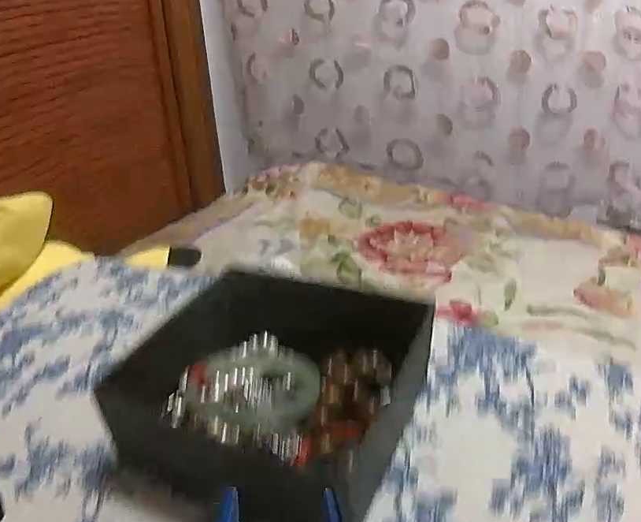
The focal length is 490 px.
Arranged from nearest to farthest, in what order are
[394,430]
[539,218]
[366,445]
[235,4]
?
[366,445], [394,430], [539,218], [235,4]

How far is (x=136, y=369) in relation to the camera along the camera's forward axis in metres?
0.23

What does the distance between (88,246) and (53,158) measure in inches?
9.25

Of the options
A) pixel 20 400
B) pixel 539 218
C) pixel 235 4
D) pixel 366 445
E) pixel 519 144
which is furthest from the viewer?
pixel 235 4

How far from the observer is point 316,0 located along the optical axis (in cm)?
190.7

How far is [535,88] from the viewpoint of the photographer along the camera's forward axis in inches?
68.19

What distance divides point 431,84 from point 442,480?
193.5 centimetres

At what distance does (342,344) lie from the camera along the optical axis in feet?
0.93

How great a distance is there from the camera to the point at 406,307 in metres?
0.26

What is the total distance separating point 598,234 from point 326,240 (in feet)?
2.42

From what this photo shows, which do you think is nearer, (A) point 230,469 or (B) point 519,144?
(A) point 230,469

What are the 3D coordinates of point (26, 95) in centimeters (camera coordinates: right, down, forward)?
(-58.3, -38.1, 83.6)

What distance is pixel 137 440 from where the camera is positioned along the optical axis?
20.0 cm

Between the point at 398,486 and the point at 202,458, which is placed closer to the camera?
the point at 202,458

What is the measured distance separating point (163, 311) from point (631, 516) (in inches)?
13.68

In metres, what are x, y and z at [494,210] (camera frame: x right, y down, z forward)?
(0.476, -0.158, 1.285)

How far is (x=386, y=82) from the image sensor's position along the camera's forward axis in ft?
6.47

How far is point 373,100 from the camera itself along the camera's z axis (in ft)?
6.67

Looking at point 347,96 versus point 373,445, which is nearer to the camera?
point 373,445

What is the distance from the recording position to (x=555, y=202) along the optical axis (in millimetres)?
1890

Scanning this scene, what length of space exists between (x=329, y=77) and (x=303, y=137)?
0.32 m

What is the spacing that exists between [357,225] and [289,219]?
172 mm

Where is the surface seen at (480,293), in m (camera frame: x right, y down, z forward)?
(0.314, 0.053, 0.917)
